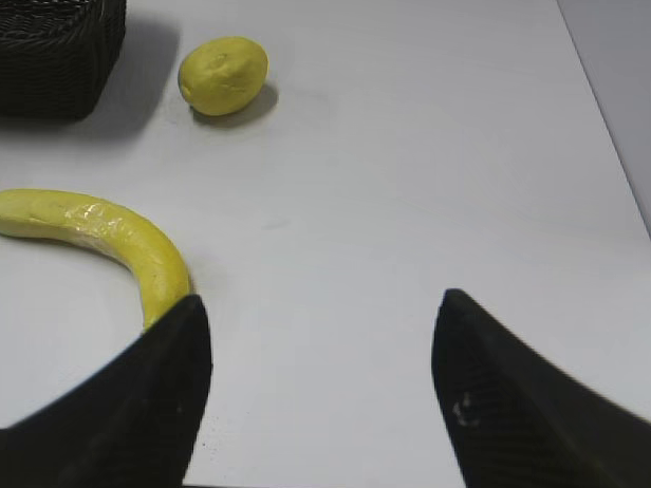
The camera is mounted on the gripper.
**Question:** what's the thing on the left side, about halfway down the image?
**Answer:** It's a yellow banana.

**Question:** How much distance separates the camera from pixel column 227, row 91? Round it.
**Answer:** 47 cm

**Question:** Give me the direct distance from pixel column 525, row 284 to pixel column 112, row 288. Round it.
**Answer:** 31 cm

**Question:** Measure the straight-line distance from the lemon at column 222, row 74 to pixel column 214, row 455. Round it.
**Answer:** 32 cm

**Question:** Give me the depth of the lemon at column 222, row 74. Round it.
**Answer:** 47 cm

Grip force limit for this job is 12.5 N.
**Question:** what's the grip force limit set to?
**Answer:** 12.5 N

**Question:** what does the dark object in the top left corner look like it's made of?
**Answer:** It looks like woven wicker or a similar woven material.

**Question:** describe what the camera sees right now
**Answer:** A banana, a lemon and part of a black woven basket sit on a white tabletop, with two dark gripper fingers at the bottom of the view.

